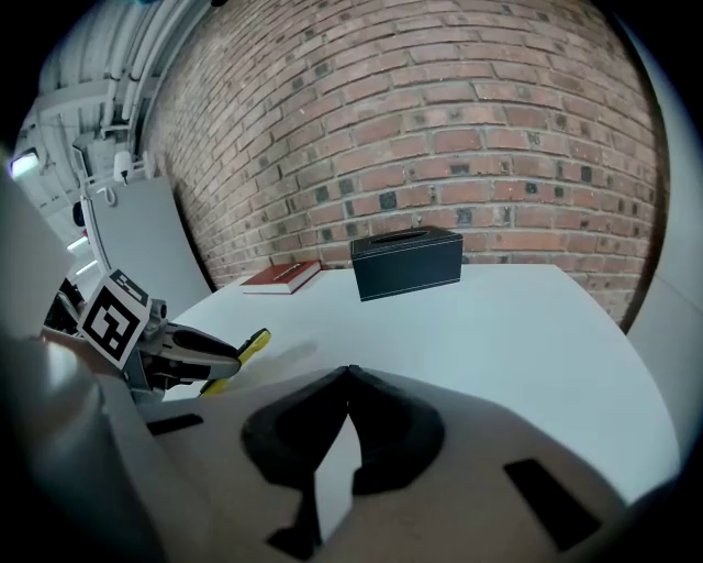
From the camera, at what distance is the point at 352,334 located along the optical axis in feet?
0.796

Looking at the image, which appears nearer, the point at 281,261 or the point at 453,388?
the point at 453,388

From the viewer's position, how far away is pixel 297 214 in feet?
1.587

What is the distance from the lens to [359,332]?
24.4cm

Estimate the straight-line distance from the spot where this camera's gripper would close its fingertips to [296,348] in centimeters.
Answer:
16.5

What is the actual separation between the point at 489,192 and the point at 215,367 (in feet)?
1.838

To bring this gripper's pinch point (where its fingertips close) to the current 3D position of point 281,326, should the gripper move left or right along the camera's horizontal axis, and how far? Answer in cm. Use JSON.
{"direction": "left", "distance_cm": 13.0}

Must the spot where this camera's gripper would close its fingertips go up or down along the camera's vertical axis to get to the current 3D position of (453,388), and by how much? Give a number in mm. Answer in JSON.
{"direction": "down", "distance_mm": 53}

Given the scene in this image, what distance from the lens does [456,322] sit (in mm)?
209

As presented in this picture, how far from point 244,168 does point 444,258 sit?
68.2cm

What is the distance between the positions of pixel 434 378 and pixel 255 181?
69.4 cm

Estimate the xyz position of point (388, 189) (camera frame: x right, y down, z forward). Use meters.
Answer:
(0.087, -0.221, 0.360)

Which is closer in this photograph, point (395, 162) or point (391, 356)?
point (391, 356)

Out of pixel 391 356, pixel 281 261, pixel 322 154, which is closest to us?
pixel 391 356

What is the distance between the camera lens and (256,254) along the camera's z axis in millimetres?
641

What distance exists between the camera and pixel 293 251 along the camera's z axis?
1.829ft

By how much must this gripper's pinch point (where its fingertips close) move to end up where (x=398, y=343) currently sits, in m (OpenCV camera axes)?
(0.068, 0.027, 0.100)

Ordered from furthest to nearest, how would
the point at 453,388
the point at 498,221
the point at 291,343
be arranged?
the point at 498,221, the point at 291,343, the point at 453,388

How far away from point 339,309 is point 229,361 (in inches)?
7.87

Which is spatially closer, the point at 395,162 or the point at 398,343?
the point at 398,343

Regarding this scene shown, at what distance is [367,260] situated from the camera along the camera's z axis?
0.272 m

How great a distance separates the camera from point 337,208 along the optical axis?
0.428 m

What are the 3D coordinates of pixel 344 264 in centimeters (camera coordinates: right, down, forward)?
(-2.3, -5.6, 50.8)

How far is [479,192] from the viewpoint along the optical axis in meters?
0.285

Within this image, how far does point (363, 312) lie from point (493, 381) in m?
0.210

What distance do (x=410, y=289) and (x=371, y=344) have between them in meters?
0.137

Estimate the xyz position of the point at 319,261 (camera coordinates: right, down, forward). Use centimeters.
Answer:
(-10.7, -7.0, 53.7)
